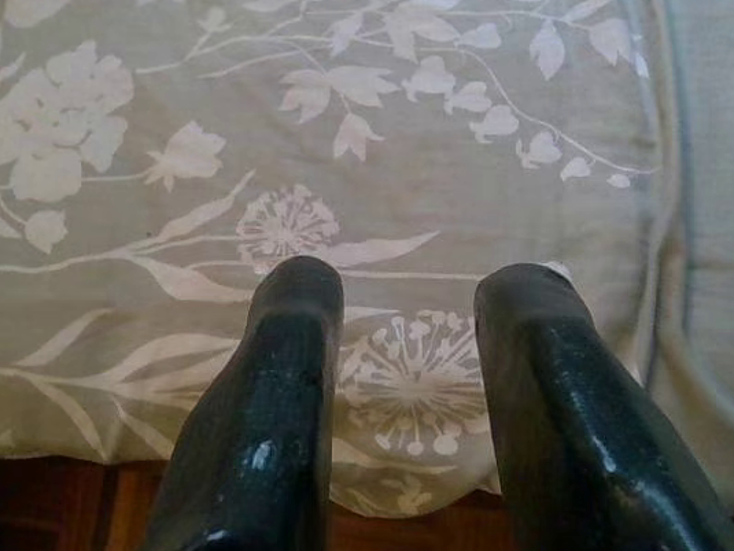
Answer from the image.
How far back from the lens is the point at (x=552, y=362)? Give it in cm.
6.7
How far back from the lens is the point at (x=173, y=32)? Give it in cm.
35.7
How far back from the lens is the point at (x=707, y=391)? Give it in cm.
25.5
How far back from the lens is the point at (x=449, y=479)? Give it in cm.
28.3
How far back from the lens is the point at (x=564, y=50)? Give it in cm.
30.5
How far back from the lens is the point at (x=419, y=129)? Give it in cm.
30.8
